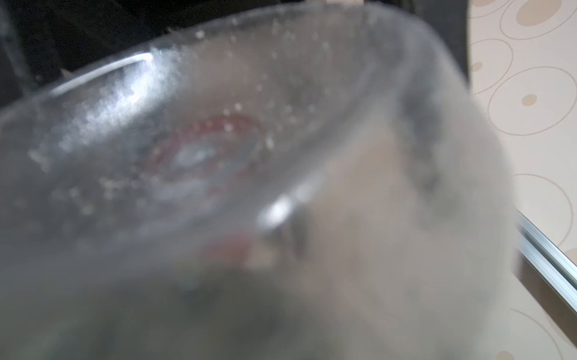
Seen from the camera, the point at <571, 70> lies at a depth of 39.1 centimetres.
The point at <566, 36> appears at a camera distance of 41.2 centimetres.
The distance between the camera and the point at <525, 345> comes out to 32.0 centimetres.
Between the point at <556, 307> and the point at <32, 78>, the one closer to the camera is the point at <32, 78>.
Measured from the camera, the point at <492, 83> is 46.5 centimetres away.
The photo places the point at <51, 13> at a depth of 7.3 centimetres.
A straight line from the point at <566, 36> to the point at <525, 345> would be 39.0 centimetres long.
